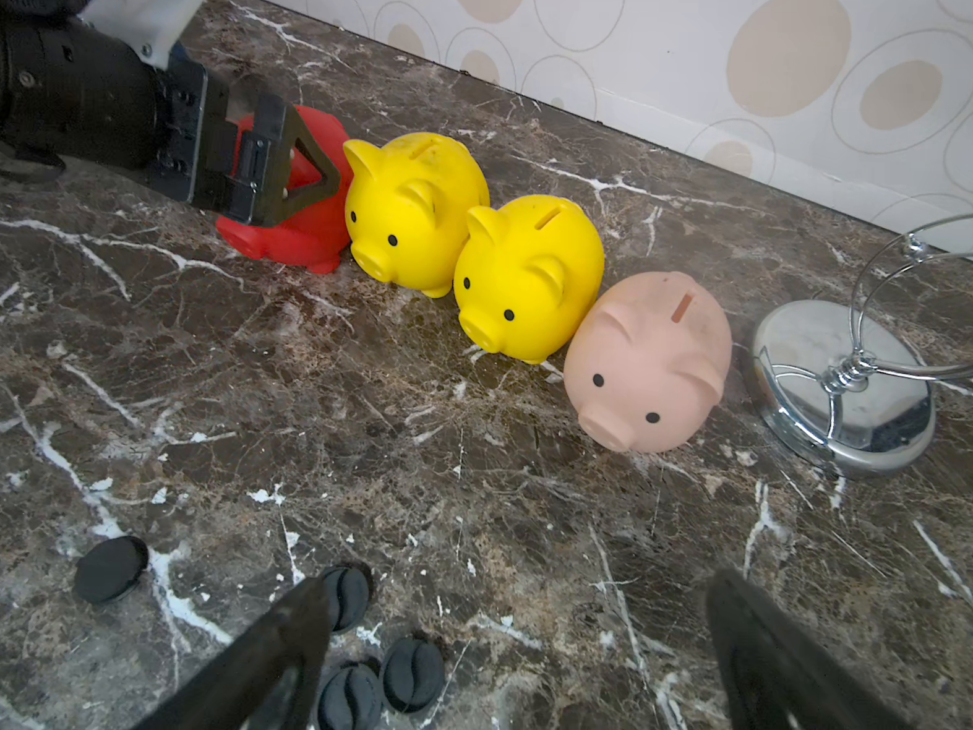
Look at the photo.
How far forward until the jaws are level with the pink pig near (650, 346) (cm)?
15.0

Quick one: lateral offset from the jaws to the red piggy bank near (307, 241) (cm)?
left: 16.7

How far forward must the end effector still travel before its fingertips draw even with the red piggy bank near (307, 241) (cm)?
26.7

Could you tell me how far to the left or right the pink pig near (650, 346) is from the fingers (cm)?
right: 7.2

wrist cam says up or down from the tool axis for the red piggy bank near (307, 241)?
up

